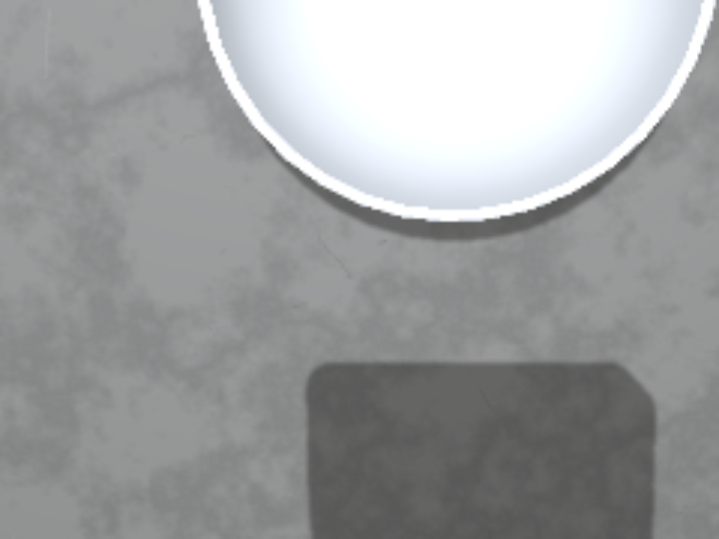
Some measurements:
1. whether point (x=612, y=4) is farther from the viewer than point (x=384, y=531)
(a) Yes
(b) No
(b) No
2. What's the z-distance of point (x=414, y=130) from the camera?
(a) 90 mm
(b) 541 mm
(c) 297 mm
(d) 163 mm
(c) 297 mm
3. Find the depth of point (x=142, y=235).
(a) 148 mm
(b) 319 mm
(b) 319 mm
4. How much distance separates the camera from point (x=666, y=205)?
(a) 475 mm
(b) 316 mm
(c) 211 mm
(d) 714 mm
(b) 316 mm
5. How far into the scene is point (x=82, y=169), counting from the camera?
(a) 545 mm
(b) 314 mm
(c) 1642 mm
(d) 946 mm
(b) 314 mm
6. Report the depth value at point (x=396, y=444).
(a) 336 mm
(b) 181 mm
(a) 336 mm
